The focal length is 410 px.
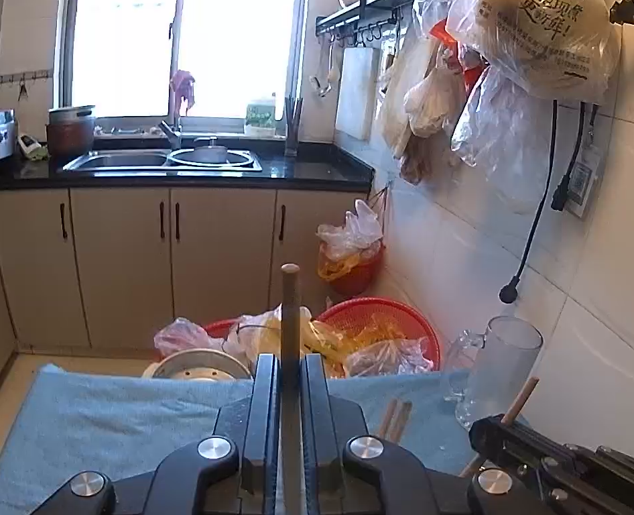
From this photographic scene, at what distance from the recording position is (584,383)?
1.767ft

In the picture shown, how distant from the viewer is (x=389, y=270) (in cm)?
130.2

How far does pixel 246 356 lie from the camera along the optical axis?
88.5cm

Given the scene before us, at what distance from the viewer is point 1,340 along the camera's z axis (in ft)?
4.129

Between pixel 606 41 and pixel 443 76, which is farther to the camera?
pixel 443 76

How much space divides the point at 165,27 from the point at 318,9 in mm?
719

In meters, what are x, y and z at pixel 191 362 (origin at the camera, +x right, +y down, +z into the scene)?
(-0.272, 0.229, 0.848)

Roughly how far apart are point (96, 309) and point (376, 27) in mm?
1484

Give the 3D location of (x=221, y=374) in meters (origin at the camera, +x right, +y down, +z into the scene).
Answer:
(-0.205, 0.254, 0.854)

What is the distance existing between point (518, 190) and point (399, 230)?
60.1cm

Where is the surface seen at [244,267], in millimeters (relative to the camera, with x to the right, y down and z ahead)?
(-263, 35, 1481)

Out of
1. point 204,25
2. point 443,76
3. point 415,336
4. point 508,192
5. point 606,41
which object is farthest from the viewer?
point 204,25

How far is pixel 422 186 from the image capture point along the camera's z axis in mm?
1099

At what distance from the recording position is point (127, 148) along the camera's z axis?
1.659m

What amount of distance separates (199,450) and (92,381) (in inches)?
20.17

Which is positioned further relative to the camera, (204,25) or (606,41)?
(204,25)

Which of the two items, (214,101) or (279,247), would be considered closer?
(279,247)

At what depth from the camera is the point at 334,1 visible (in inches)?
64.68

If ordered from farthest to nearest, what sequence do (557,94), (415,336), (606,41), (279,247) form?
(279,247) > (415,336) > (557,94) > (606,41)

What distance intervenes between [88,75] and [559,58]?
1.929 meters

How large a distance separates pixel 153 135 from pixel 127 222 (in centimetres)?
58.8

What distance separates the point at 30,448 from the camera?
355 millimetres

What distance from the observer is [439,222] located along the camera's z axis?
1008mm
